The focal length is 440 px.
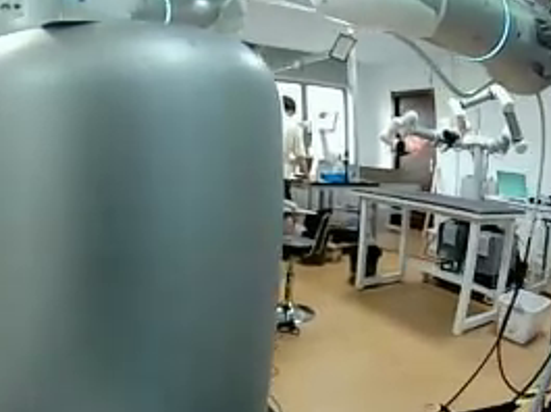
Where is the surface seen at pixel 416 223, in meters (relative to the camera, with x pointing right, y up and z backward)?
(1.920, -0.171, -5.703)

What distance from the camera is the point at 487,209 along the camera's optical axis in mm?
2728

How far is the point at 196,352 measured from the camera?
2.41 inches

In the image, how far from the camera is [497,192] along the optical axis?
4.151m

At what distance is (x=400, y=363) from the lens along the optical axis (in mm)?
2146

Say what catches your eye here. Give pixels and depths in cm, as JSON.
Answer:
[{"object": "probe", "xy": [115, 373], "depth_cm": 5.5}]

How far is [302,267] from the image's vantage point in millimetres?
3970

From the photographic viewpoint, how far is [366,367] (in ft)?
6.813

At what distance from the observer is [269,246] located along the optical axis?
72 millimetres

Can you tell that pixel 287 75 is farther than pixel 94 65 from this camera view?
Yes

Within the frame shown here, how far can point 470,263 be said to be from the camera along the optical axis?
2496 millimetres

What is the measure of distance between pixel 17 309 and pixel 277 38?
5.568 meters

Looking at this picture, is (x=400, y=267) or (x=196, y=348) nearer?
(x=196, y=348)

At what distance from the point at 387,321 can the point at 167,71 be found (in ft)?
9.424

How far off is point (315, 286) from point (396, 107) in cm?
352.7

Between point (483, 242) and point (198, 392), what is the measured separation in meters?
3.486

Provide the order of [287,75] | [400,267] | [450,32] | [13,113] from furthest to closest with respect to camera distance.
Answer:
[287,75] → [400,267] → [450,32] → [13,113]

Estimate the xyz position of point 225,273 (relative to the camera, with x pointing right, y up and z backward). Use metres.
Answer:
(-0.007, -0.010, -0.064)
